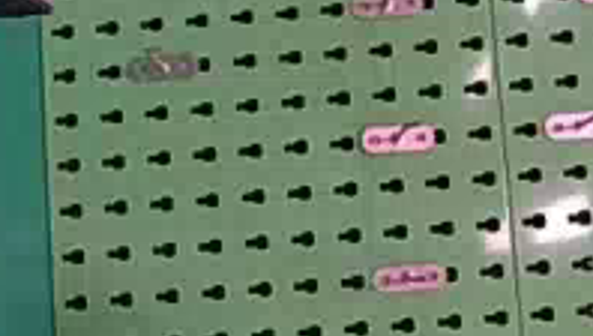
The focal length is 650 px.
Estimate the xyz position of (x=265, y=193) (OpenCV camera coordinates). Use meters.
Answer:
(-0.032, 0.028, 0.698)

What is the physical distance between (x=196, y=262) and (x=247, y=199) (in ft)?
0.294

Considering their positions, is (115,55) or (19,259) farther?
(115,55)

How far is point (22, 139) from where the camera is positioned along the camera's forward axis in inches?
26.83

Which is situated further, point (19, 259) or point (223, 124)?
point (223, 124)

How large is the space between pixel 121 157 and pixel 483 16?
0.427 meters

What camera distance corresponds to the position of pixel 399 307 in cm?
66.7

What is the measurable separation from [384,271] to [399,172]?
107 mm

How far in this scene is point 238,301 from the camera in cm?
68.2

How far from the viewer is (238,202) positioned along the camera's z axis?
700mm

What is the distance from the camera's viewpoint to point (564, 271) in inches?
25.91

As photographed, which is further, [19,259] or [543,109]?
[543,109]

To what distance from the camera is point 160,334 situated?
2.241ft

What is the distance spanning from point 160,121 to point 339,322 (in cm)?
28.9

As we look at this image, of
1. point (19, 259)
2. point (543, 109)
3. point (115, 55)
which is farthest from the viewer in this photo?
point (115, 55)

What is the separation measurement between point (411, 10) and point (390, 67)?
6.8cm

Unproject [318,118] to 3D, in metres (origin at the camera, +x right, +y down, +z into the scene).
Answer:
(0.026, -0.052, 0.707)

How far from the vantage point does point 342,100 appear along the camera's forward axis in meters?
0.733

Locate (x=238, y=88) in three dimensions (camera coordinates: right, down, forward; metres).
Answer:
(-0.061, -0.084, 0.720)

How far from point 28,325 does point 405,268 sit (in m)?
0.383

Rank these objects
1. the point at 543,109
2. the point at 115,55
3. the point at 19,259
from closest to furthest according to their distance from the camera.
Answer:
the point at 19,259 → the point at 543,109 → the point at 115,55

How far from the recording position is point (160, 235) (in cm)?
70.1

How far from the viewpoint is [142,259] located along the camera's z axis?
69.8cm
